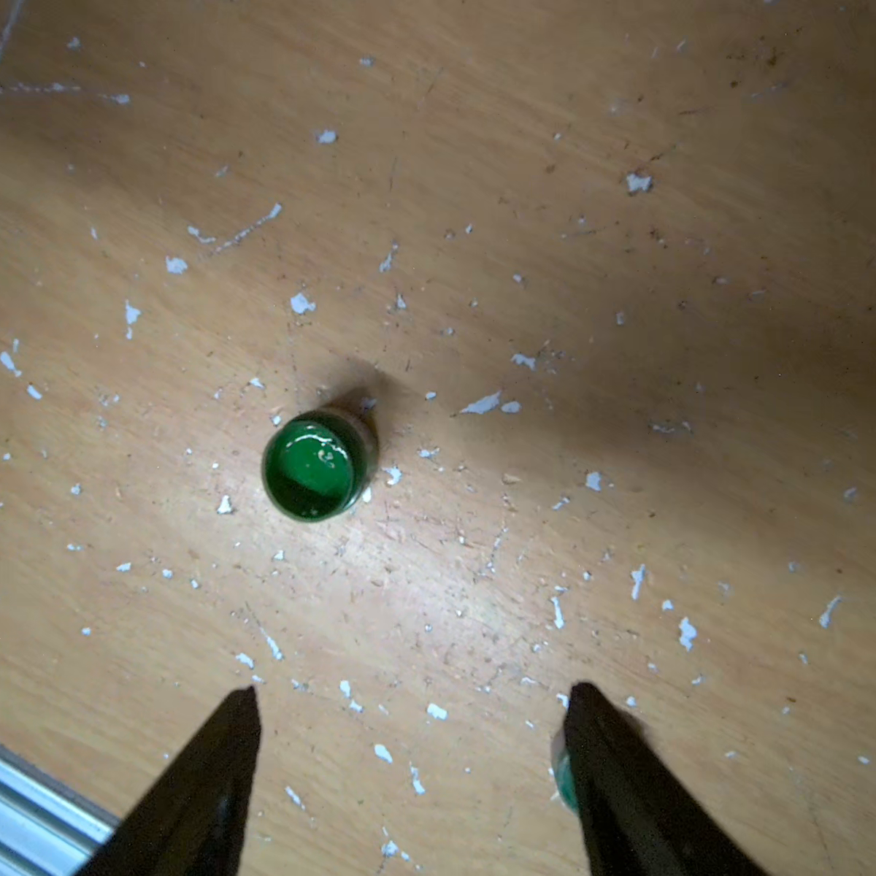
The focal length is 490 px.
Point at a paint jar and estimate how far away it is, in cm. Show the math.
Position in the image: (320, 454)
Edge pixels: (284, 512), (352, 414)
Size in pixels = sqrt((352 - 284)^2 + (512 - 414)^2) = 119 px
Physical size ≈ 3.6 cm
Distance from the camera = focal length * physical size / size in pixels = 490 * 3.6 / 119 = 14.8 cm
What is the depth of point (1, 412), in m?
0.20
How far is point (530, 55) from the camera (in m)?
0.15
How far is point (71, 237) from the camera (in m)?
0.18
